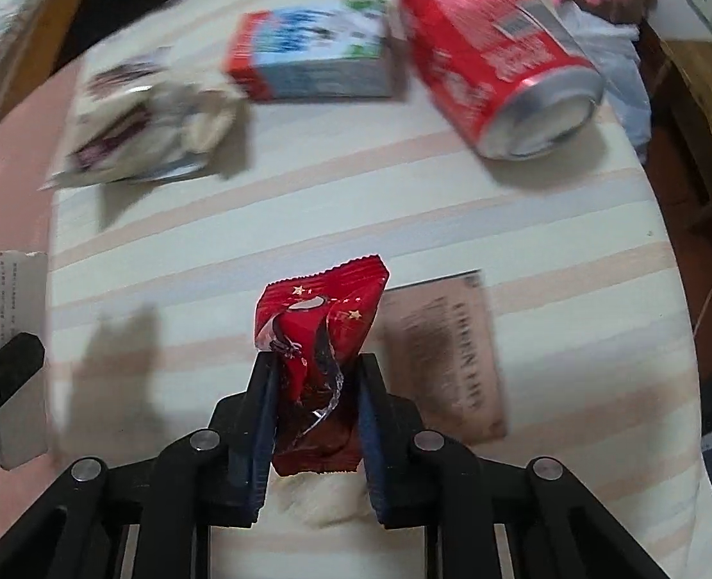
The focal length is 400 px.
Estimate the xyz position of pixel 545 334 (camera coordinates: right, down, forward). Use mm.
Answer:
(80, 20, 152)

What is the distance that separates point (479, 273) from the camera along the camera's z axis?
162 mm

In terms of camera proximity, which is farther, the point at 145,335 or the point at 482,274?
the point at 145,335

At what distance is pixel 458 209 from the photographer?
16.8 cm

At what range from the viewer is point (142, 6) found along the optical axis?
90.8cm

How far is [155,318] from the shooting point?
0.189 m

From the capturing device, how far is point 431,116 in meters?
0.177

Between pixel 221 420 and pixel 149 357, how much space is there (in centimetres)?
12.7

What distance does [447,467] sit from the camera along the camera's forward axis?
0.228 feet

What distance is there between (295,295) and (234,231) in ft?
0.299

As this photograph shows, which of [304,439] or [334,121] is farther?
[334,121]

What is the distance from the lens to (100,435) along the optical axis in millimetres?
185

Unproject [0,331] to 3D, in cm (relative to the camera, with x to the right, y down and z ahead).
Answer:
(-14.4, 2.1, 11.3)

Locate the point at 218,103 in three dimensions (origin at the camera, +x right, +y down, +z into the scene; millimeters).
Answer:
(-71, -97, 181)

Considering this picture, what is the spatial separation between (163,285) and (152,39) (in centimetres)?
20.9

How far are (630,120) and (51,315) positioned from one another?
29.80 inches

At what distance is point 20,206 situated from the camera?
0.789ft

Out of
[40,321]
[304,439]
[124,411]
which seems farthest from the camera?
[124,411]

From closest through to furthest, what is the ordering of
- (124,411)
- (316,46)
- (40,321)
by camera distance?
(40,321) → (316,46) → (124,411)

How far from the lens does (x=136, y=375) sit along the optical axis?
0.186 meters

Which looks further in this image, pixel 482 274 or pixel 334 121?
pixel 334 121

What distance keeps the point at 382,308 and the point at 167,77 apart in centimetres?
15.6

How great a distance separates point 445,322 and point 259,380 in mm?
90
